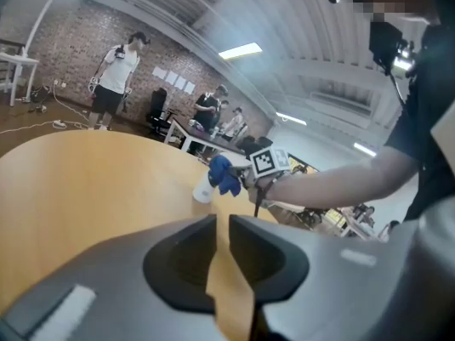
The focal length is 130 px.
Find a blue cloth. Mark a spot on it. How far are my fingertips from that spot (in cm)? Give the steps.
Where the fingertips would meet: at (227, 213), depth ≈ 11.0 cm
Blue cloth: at (219, 177), depth ≈ 41.5 cm
Ahead = object depth - fingertip depth = 41.5 - 11.0 = 30.5 cm
Right of the fingertips ≈ -0.4 cm
Down from the fingertips ≈ 2.2 cm
Distance = √(ahead² + right² + down²) = √(30.5² + (-0.4)² + 2.2²) = 30.6 cm
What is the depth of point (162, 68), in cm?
254.6
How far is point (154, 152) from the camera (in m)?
0.569
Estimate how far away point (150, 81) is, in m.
2.540
